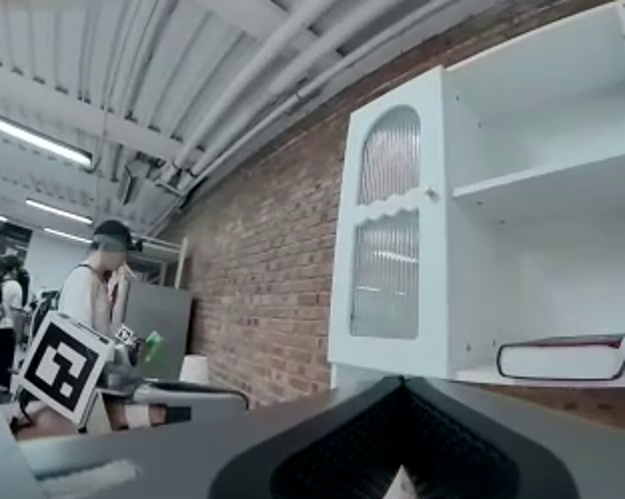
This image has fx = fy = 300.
Which is the closer of the two, the point at x=599, y=255 or the book at x=565, y=359? Reply in plain English.
Measured from the camera, the closer of the point at x=599, y=255 and the book at x=565, y=359 is the book at x=565, y=359.
Is the separation between the point at x=155, y=251 and the camera under 50 inches? True or false?
False.
So how far away from us is the point at x=285, y=155 in this picture? Reply in plain English.
The scene depth at the point at x=285, y=155 is 72.6 inches.
What's the distance between the point at x=535, y=391 and the book at x=565, y=359? Reply in plain English.
distance from the point at x=535, y=391 to the book at x=565, y=359 is roughly 14.7 inches
Of the point at x=293, y=225 and the point at x=445, y=173, is the latter farther from the camera? True or false?
False.
distance camera the point at x=377, y=265
Reply in plain English.
From the viewpoint of this photo, the point at x=377, y=265 is 23.5 inches away.
What's the as-the-crow-flies distance from the point at x=285, y=155 to the point at x=293, y=225? Reply in plain English.
Taking depth into account, the point at x=285, y=155 and the point at x=293, y=225 are 21.6 inches apart.
